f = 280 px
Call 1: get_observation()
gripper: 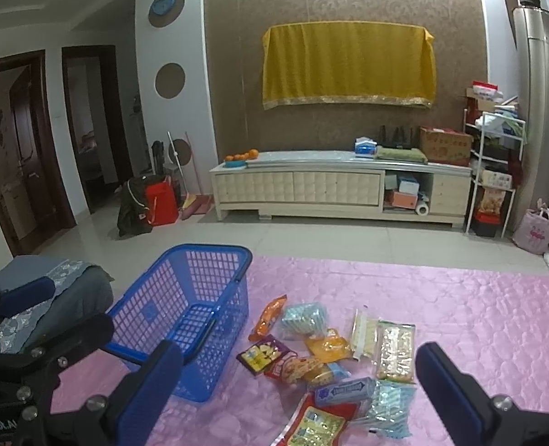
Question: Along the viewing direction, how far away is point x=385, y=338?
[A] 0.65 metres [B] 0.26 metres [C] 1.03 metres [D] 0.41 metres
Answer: D

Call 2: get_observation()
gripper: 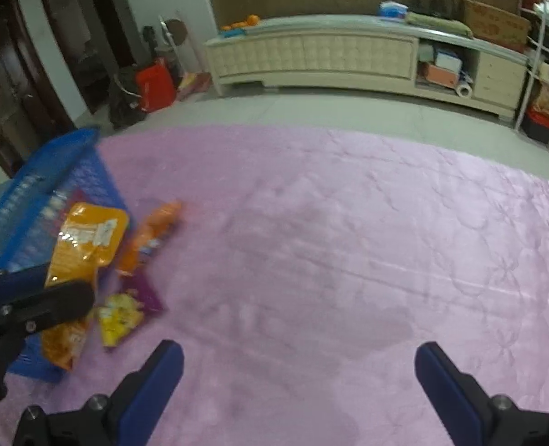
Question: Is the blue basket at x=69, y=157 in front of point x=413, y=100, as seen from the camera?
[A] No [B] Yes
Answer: B

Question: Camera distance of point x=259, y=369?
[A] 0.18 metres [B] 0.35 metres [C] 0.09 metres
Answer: A

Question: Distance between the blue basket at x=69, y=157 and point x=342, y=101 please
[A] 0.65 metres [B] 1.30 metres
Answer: B

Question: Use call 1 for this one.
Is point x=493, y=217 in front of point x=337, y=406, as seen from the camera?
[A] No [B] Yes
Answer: A

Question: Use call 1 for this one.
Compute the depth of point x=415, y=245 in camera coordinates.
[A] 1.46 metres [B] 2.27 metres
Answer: A

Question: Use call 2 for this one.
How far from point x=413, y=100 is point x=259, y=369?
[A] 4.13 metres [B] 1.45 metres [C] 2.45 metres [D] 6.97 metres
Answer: B

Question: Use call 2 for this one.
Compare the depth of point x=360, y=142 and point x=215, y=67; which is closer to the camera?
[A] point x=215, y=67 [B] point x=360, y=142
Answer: B

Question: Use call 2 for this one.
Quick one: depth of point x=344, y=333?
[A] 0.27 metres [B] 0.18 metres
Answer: B

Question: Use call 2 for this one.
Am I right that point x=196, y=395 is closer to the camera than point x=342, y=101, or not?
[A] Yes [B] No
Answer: A

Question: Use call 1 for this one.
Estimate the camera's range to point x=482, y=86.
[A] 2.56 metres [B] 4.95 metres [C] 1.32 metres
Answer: C

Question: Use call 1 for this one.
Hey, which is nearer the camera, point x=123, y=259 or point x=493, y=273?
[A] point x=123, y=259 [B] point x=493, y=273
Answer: B

